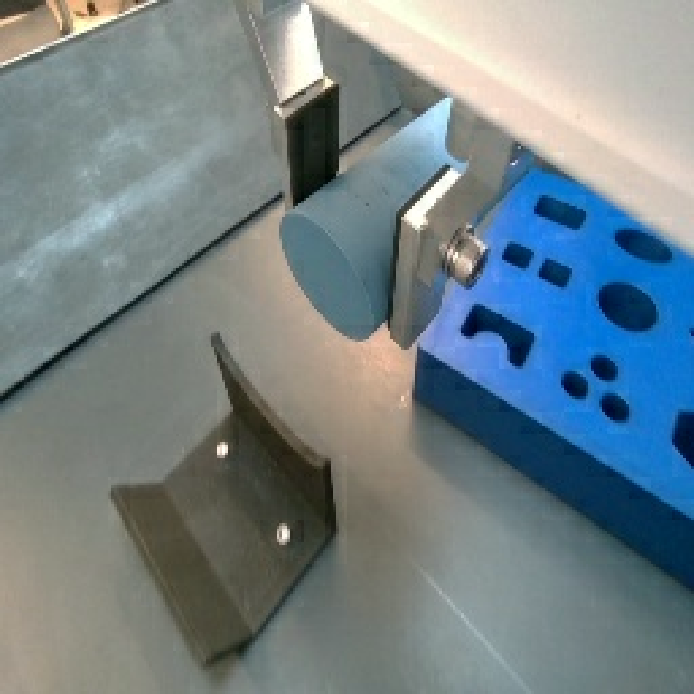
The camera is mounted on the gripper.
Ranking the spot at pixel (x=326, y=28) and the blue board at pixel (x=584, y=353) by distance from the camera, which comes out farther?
spot at pixel (x=326, y=28)
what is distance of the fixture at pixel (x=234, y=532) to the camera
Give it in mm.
304
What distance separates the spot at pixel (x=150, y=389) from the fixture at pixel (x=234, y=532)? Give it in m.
0.15
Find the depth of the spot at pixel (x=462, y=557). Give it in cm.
29
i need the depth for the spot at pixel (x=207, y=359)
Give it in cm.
40
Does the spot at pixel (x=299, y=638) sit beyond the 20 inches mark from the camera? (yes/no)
No.
